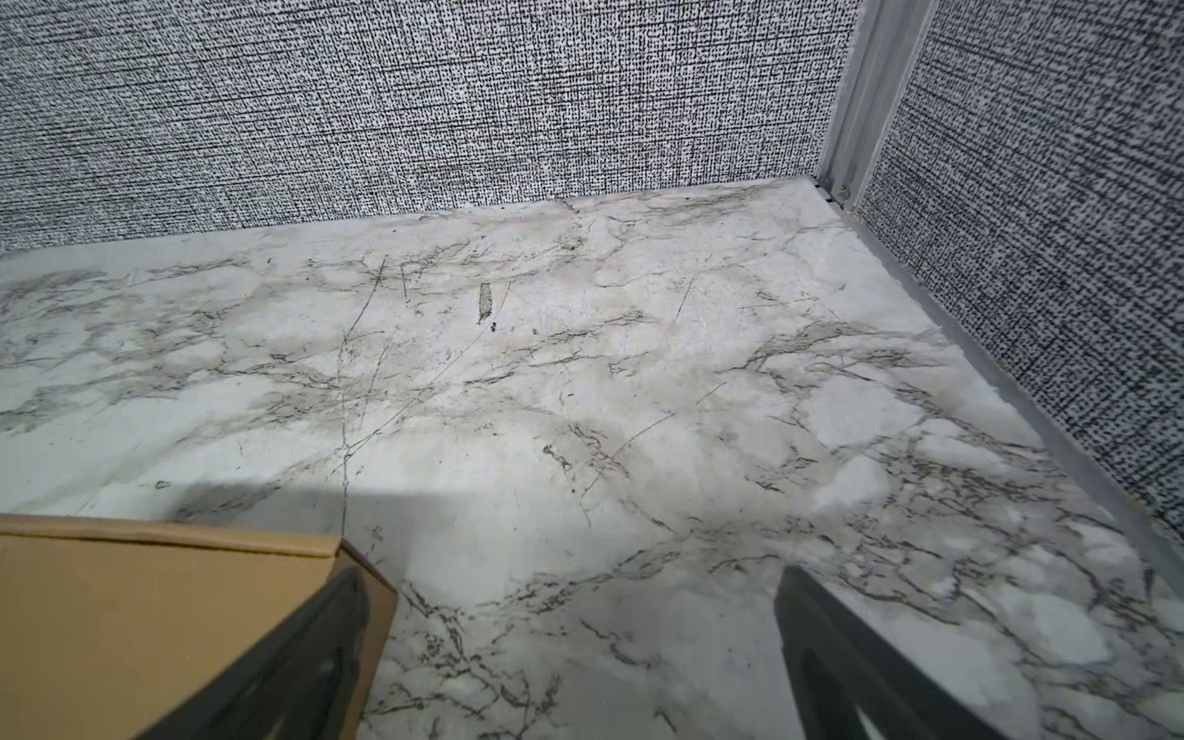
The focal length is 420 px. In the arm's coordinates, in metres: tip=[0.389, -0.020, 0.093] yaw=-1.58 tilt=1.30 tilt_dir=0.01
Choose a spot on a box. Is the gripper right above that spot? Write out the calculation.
Box: at (137, 605)
Going straight down, the gripper lands at: (592, 683)
Error right in the picture ≈ -0.142 m
Error up in the picture ≈ 0.014 m
Picture right, in the arm's axes = (cos(yaw), sin(yaw)) = (cos(-1.58), sin(-1.58)) = (-0.009, -1.000)
Picture up, in the arm's axes = (-sin(yaw), cos(yaw)) = (1.000, -0.009)
Move = error right · picture right + error up · picture up = -0.142 · (-0.009, -1.000) + 0.014 · (1.000, -0.009) = (0.015, 0.142) m
New position = tip + move = (0.389, -0.020) + (0.015, 0.142) = (0.404, 0.122) m
Distance to move = √(0.015² + 0.142²) = 0.143 m
Lined up (within 0.02 m)? 0.143 ≥ 0.02, so no
